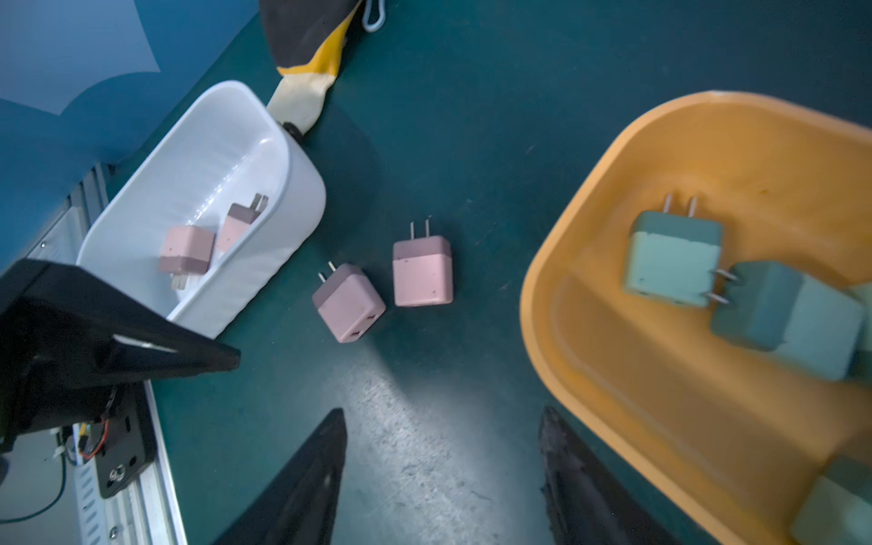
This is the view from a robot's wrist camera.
Should the TCP slide left or right to align with the white tray at (222, 141)?
left
Does pointing the jaws straight at the white tray at (222, 141) require an upward or a downward shift in the gripper camera image?
up
Would the white tray at (222, 141) remain out ahead of the end effector after it moves 20 cm forward? (Y/N)
Y
